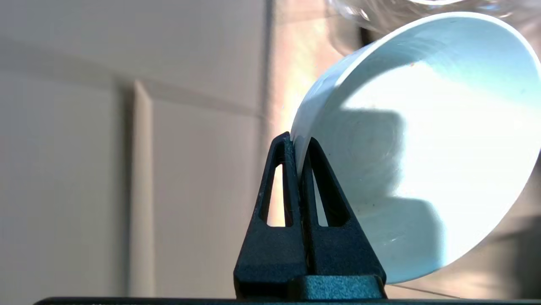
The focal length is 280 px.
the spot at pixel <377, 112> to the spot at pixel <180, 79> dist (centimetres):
27.3
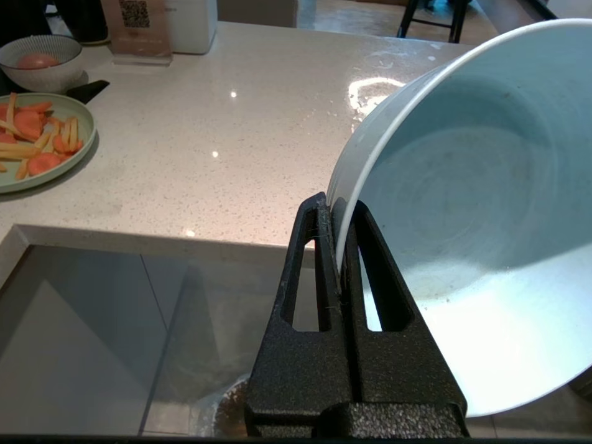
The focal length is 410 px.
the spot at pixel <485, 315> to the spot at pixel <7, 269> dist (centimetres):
47.6
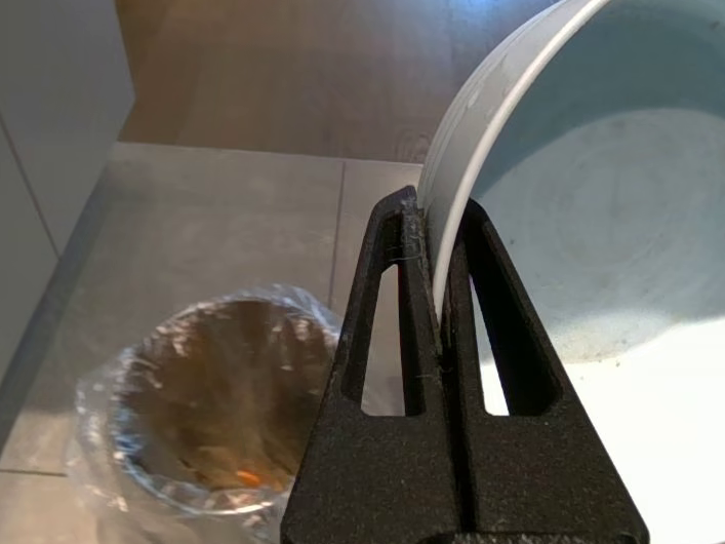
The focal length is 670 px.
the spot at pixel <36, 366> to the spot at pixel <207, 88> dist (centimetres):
64.7
